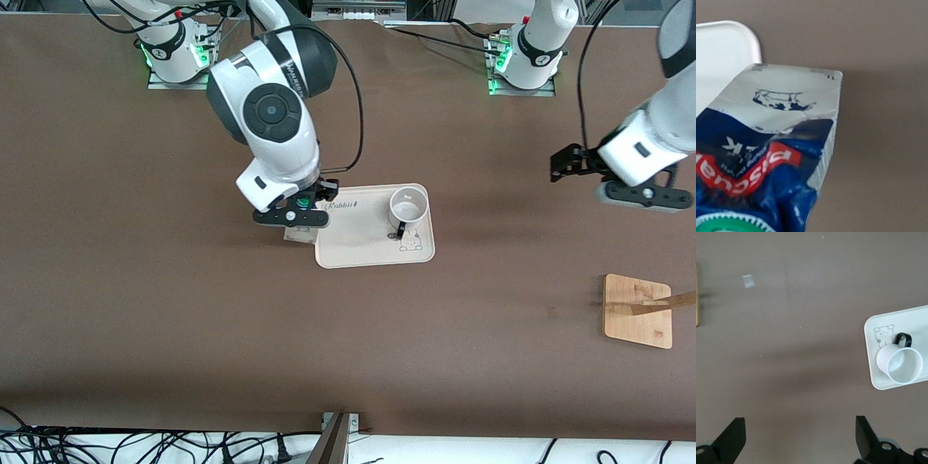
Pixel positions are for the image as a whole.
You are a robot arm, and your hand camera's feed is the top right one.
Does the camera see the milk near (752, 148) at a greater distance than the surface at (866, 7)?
no
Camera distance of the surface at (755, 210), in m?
roughly 0.10 meters
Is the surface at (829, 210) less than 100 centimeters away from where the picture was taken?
yes
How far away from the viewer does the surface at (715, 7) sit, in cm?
roughly 38 centimeters
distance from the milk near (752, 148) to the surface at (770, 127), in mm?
roughly 19 millimeters
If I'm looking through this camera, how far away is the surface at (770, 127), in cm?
roughly 15 centimeters
